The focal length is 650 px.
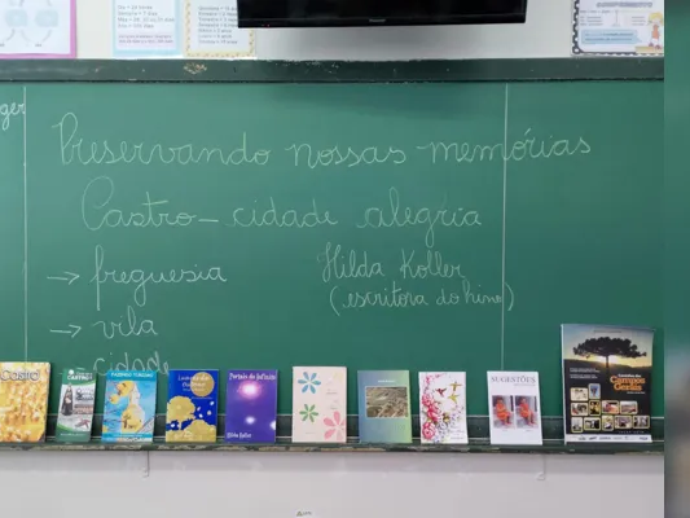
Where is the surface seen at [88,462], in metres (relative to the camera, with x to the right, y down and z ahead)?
(-0.89, 0.71, 2.25)

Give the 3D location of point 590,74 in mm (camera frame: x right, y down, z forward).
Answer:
(855, -642, 2314)

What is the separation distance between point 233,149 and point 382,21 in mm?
669

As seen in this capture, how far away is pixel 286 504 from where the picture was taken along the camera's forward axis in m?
2.27

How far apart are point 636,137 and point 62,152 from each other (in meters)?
2.02

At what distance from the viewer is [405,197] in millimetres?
2325

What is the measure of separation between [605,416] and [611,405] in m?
0.04

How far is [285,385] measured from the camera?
2.30 metres

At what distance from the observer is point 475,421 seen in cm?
230

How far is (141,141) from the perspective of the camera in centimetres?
231

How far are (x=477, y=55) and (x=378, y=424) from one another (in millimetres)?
1329

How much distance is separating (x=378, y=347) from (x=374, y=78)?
3.10 ft

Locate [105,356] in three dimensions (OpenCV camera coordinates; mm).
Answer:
(-848, 346, 2287)

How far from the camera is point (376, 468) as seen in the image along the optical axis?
227 centimetres

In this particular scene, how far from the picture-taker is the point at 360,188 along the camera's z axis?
91.4 inches

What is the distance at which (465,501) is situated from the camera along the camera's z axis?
228 centimetres

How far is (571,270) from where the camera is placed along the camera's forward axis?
7.66 ft

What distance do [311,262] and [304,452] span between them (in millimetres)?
663
